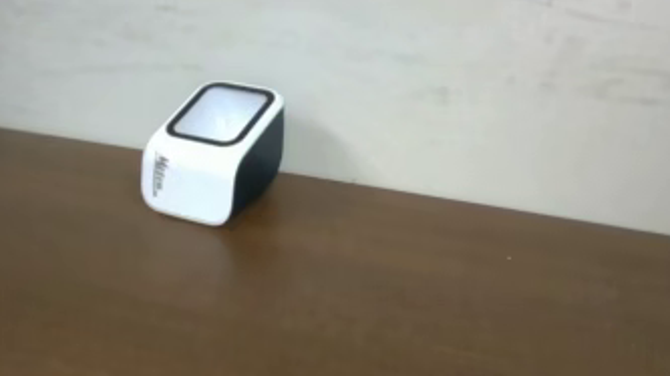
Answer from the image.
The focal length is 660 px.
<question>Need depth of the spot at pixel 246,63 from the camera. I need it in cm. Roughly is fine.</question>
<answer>64 centimeters</answer>
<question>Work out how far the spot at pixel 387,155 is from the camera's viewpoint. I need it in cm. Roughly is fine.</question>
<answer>64 centimeters</answer>
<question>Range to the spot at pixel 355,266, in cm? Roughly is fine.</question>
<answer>51 centimeters</answer>
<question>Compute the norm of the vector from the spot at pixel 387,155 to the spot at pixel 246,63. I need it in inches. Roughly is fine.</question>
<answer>6 inches</answer>
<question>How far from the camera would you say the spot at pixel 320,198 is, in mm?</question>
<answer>621 millimeters</answer>
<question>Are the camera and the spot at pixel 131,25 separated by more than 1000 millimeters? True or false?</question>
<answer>false</answer>
